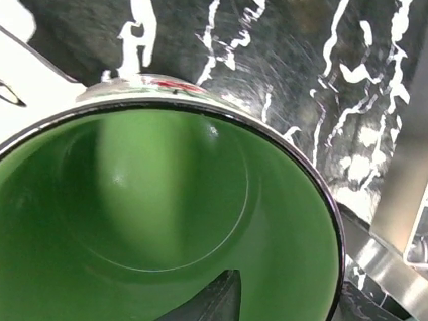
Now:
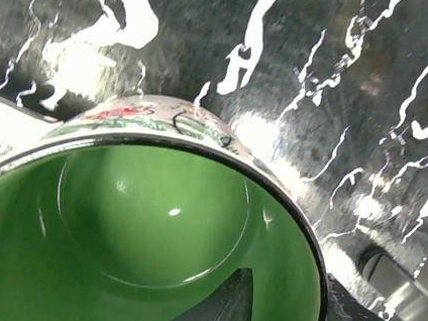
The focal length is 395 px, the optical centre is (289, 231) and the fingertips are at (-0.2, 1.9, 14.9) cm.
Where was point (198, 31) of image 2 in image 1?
[79, 16]
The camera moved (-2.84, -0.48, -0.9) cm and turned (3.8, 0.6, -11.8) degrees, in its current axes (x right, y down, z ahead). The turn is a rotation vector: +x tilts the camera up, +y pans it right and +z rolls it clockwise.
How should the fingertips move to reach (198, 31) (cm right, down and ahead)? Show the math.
In image 1: (79, 16)
Lens distortion: small
Corrected for the turn = (79, 16) rotated by (-3.8, -0.6, 11.8) degrees = (126, 11)
Parallax in x = 126 − 198 = -72 px
Pixels from centre = 126 − 289 = -163 px
Depth = (focal length × move right − pixels from centre × move ahead) / parallax = (395 × (-2.84) − (-163) × (-0.9)) / (-72) = (-1121.8 − 146.7) / (-72) = -1268.5 / (-72) = 17.6 cm
Right of the camera = (x − centre x) × depth / focal length = (198 − 289) × 17.6 / 395 = -4.1 cm
Down from the camera = (y − centre y) × depth / focal length = (31 − 231) × 17.6 / 395 = -8.9 cm
From the fingertips = (right, down, depth) − fingertips = (-4.1, -8.9, 17.6) − (-0.2, 1.9, 14.9) = (-3.9, -10.8, 2.7) cm
Is that point where the fingertips would close? no
